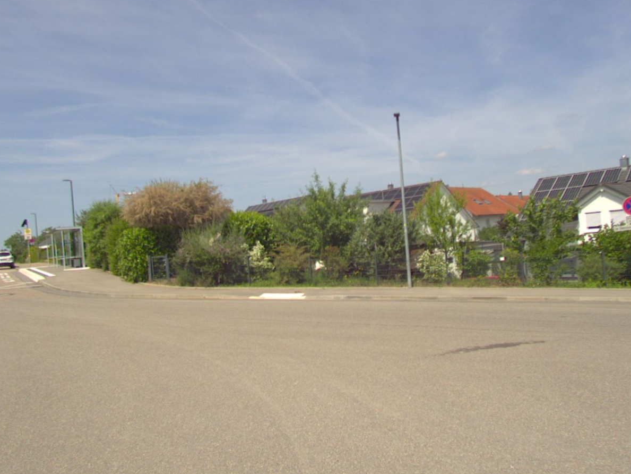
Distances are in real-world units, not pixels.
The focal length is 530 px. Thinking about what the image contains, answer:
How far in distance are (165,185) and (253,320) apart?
12909 millimetres

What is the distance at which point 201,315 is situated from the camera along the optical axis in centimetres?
1291

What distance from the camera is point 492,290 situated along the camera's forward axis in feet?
59.3

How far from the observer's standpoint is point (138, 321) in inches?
470

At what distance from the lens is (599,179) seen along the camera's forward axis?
37370 mm

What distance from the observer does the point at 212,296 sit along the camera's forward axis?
18474 mm

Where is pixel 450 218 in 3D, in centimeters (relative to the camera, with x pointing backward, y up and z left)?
(-2186, 75, -546)

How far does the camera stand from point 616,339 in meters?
9.07

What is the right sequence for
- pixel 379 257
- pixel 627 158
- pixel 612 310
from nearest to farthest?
pixel 612 310, pixel 379 257, pixel 627 158

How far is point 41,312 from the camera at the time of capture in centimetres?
1448

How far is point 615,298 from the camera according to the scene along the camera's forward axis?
15641mm

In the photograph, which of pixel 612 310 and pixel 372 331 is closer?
pixel 372 331

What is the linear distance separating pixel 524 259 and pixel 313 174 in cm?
1010

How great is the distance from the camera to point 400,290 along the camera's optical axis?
1852 centimetres

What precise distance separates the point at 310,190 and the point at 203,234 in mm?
5198

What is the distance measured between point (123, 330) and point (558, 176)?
37.4 meters

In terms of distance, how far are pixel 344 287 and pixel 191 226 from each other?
7.66 m

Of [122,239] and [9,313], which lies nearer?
[9,313]

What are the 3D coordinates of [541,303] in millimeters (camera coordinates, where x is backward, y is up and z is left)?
(-15448, -1856, -6427)

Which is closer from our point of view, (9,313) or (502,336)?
(502,336)

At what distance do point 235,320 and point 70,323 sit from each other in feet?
12.0

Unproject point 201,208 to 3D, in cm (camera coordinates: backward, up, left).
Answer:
(-2355, 124, 513)

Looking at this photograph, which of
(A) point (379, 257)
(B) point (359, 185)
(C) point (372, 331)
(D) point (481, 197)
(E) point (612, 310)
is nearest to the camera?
(C) point (372, 331)
